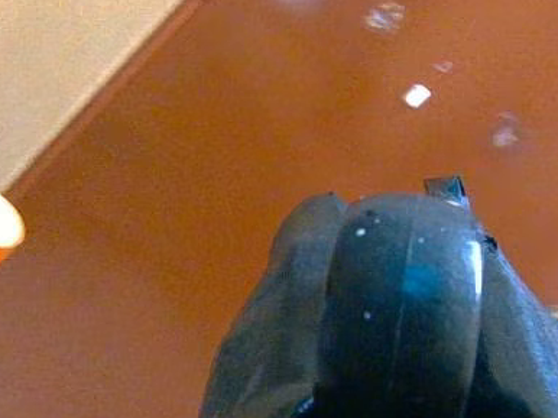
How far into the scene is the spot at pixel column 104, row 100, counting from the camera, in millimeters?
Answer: Approx. 983 mm.
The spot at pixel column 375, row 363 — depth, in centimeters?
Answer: Approx. 5.8 cm.
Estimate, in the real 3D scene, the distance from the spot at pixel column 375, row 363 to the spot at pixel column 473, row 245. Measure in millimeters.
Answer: Approx. 16 mm.
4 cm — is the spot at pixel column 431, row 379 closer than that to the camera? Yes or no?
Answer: No.
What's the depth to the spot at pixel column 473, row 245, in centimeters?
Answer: Approx. 6.1 cm.
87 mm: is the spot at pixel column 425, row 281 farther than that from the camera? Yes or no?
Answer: No.
